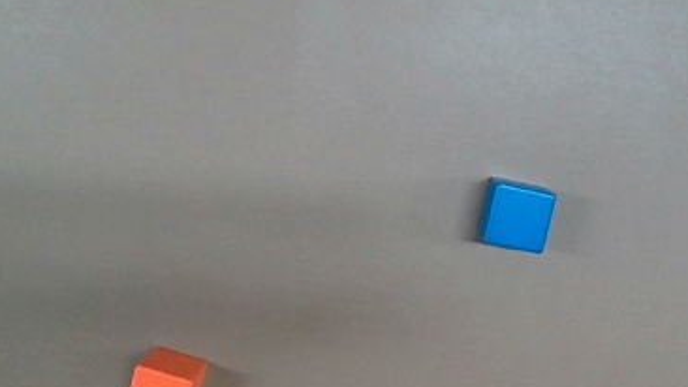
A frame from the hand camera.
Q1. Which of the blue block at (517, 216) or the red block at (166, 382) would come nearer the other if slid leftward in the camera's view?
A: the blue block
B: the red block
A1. A

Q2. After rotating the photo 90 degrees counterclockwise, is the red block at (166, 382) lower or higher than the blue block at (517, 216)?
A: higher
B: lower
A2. B

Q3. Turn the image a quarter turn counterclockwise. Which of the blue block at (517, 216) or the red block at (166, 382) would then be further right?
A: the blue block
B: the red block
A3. B

